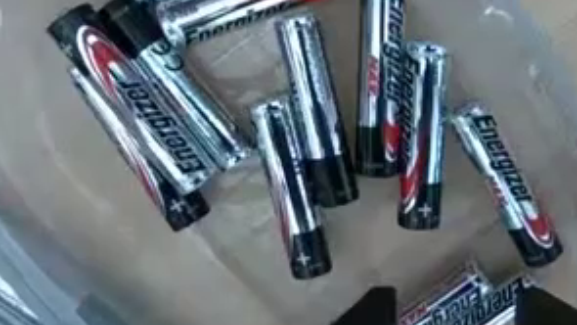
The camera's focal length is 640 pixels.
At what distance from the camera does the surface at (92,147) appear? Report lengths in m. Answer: 0.184
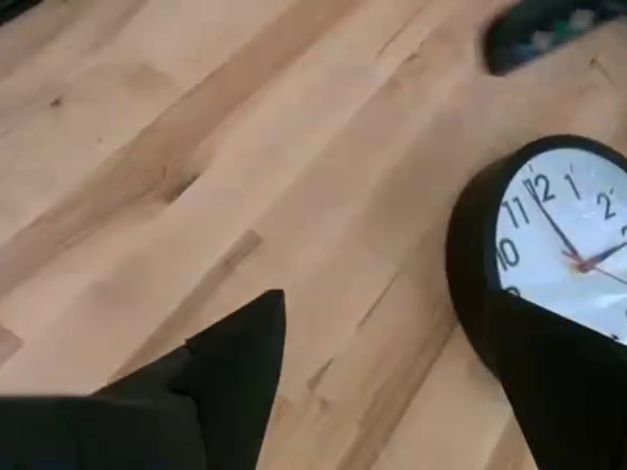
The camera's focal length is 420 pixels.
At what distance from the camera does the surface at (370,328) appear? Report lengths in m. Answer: 0.273
